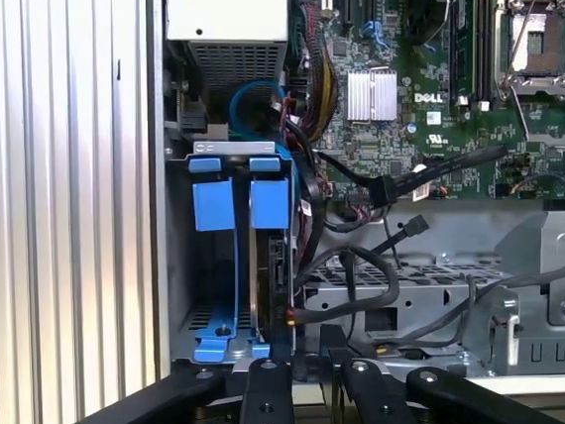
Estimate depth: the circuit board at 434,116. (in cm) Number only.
35.8
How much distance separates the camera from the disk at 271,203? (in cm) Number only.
21.5
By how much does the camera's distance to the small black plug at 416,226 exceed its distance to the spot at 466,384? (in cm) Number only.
22.7
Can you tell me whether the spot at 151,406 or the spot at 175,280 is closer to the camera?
spot at 151,406
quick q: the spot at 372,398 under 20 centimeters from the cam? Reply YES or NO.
YES
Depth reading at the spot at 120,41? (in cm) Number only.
35.7
